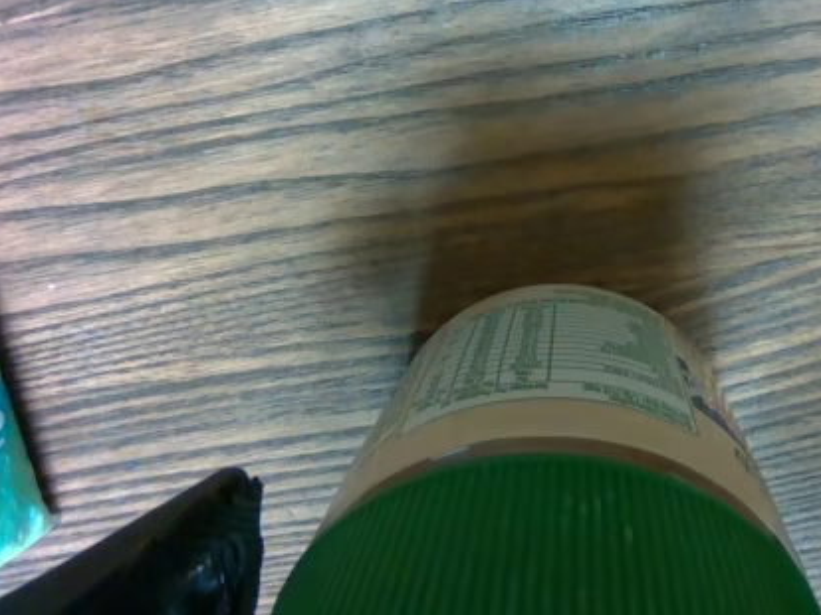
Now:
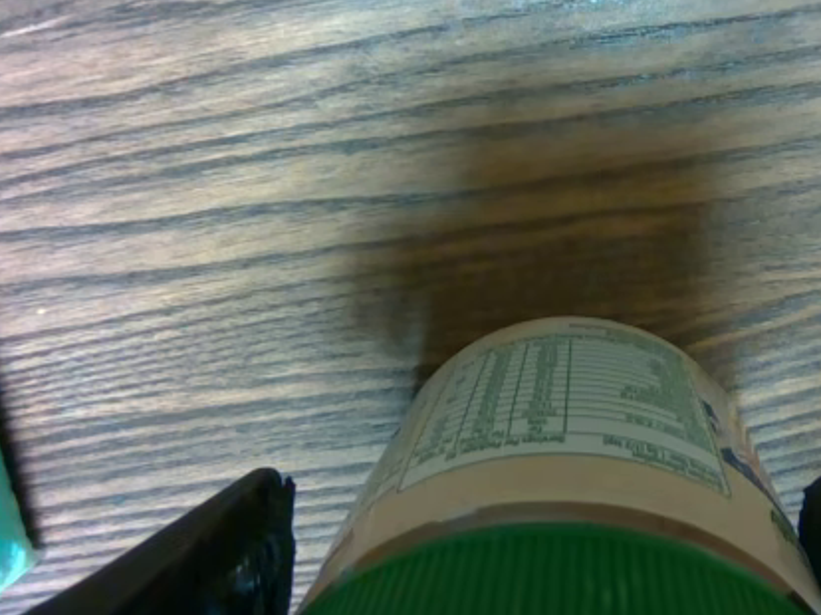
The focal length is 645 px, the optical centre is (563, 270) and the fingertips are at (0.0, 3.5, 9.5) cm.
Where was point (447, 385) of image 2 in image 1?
[441, 347]
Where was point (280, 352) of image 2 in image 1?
[281, 322]
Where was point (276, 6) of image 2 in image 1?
out of view
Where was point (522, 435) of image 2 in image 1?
[510, 384]
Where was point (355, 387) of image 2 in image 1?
[354, 355]
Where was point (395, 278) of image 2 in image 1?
[390, 250]
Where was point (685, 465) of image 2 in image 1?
[657, 407]
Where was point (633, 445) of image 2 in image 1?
[610, 390]
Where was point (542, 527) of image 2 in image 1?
[527, 456]
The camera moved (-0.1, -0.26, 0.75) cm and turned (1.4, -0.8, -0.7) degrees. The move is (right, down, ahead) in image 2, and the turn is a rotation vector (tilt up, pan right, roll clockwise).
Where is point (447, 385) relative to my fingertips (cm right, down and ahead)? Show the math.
Match in image 1: (441, 347)
Lens distortion: small
With the camera's turn undone = (441, 347) rotated by (-1.4, 0.8, 0.7) degrees = (449, 361)
Shift in y = 361 - 385 = -24 px
Pixels from centre = 361 - 270 = 91 px
Depth = (focal length * move down - pixels from centre * move ahead) / shift = (645 * (-0.26) - 91 * 0.75) / (-24) = (-167.7 - 68.25) / (-24) = -235.95 / (-24) = 9.8 cm
Right of the camera = (x - centre x) * depth / focal length = (447 - 563) * 9.8 / 645 = -1.8 cm
Down from the camera = (y - centre y) * depth / focal length = (385 - 270) * 9.8 / 645 = 1.7 cm
From the fingertips = (right, down, depth) - fingertips = (-1.8, 1.7, 9.8) - (0.0, 3.5, 9.5) = (-1.8, -1.8, 0.3) cm
If I closed now, would that point be between the fingertips? maybe
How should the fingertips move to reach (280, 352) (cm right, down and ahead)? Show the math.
Match in image 1: (281, 322)
Lens distortion: small
With the camera's turn undone = (281, 322) rotated by (-1.4, 0.8, 0.7) degrees = (290, 334)
Shift in y = 334 - 352 = -18 px
Pixels from centre = 334 - 270 = 64 px
Depth = (focal length * move down - pixels from centre * move ahead) / shift = (645 * (-0.26) - 64 * 0.75) / (-18) = (-167.7 - 48) / (-18) = -215.7 / (-18) = 12.0 cm
Right of the camera = (x - centre x) * depth / focal length = (280 - 563) * 12.0 / 645 = -5.3 cm
Down from the camera = (y - centre y) * depth / focal length = (352 - 270) * 12.0 / 645 = 1.5 cm
From the fingertips = (right, down, depth) - fingertips = (-5.3, 1.5, 12.0) - (0.0, 3.5, 9.5) = (-5.3, -2.0, 2.5) cm
If I closed now, would that point be between the fingertips? no
